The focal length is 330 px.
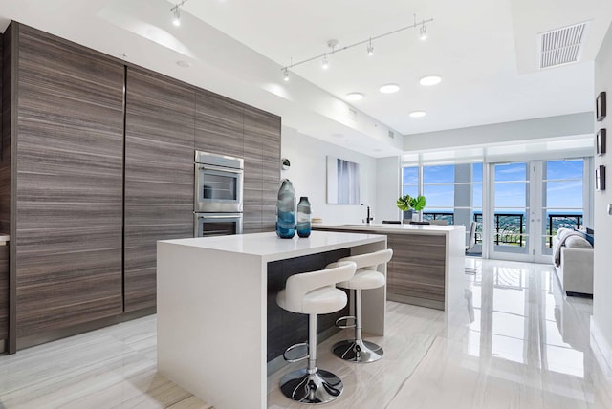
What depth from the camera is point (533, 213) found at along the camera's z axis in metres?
6.94

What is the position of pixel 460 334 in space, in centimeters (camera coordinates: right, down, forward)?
(135, 114, 285)

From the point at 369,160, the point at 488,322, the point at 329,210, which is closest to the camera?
the point at 488,322

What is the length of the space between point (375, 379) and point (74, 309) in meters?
2.43

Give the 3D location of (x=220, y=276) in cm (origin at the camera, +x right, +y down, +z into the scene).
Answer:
(-45, 38, 172)

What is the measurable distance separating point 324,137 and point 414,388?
4.83m

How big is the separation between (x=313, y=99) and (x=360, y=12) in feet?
5.51

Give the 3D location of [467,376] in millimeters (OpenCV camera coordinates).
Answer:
(1056, 1125, 2133)

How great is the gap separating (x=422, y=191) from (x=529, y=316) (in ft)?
17.4

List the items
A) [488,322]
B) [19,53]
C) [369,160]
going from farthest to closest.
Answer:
[369,160] > [488,322] > [19,53]

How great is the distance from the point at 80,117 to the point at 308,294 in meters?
2.39

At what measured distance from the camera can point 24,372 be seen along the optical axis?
2131 mm

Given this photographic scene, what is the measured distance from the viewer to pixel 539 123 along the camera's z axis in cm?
614

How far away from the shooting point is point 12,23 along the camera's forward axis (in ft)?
7.74

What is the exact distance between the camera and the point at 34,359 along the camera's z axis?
7.57 ft

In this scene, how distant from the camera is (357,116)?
5.64 metres

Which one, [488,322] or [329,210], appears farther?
[329,210]

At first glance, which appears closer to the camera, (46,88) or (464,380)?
(464,380)

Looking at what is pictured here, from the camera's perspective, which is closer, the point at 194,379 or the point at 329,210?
the point at 194,379

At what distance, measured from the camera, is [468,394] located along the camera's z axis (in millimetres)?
1919

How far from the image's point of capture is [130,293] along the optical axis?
304 cm

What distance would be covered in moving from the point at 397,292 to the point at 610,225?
2.07m

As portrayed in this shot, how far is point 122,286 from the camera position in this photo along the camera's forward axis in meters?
2.98
